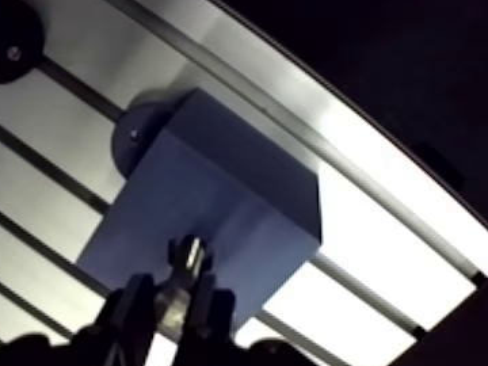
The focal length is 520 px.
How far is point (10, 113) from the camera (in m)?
0.25
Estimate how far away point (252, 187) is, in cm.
19.3
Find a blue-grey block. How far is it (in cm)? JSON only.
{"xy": [217, 187], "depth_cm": 19.0}
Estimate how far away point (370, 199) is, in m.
0.26
